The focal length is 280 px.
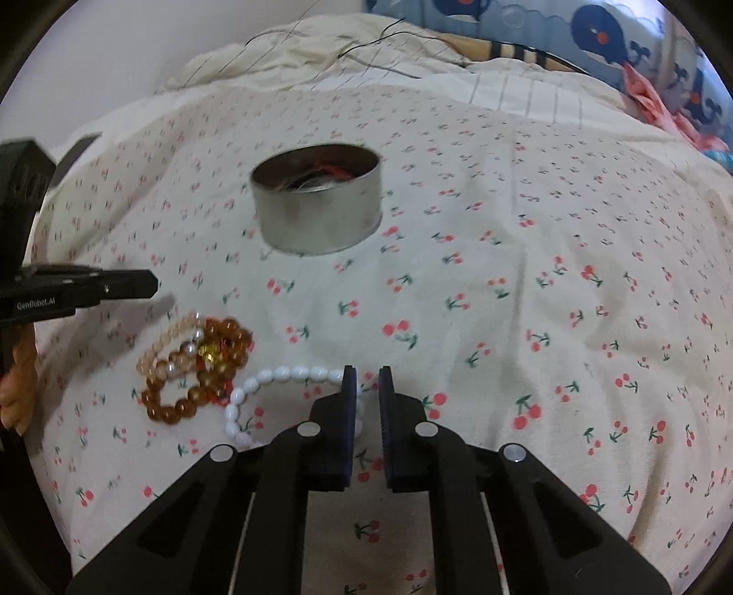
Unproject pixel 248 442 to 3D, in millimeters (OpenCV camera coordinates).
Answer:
(-59, 68, 120)

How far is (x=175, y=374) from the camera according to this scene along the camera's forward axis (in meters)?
0.145

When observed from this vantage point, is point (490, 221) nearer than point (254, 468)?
No

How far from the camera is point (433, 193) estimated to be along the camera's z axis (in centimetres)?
22.8

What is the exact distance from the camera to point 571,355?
12.6 centimetres

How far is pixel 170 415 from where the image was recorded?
12.2 cm

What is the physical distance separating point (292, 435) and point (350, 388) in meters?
0.034

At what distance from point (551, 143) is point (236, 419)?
1.444ft

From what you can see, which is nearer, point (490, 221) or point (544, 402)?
point (544, 402)

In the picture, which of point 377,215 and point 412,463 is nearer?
point 412,463

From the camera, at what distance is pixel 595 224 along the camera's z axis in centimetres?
18.0

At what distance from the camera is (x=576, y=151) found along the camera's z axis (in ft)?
0.843

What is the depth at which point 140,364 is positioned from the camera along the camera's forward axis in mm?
145

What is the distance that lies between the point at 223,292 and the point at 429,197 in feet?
0.593

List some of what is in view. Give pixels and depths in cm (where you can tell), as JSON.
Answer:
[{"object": "white bead bracelet", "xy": [284, 379]}, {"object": "round metal tin", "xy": [320, 215], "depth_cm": 16.8}, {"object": "white sheet", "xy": [503, 283], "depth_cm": 14.4}]

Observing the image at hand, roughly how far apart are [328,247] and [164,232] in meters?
0.199

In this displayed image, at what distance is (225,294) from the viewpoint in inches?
6.93

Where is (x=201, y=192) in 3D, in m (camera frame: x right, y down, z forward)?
(-0.194, -0.134, 0.267)
